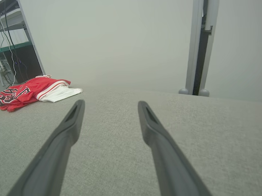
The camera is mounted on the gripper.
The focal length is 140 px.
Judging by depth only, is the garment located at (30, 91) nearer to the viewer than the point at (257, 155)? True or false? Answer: false
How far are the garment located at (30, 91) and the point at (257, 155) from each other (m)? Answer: 0.534
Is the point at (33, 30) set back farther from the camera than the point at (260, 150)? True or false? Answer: true
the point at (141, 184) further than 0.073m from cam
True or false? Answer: true
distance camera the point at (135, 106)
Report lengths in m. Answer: 0.325
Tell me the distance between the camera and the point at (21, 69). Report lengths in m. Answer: 1.825
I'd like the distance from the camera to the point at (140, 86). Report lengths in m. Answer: 0.743
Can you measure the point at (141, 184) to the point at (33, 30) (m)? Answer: 1.115
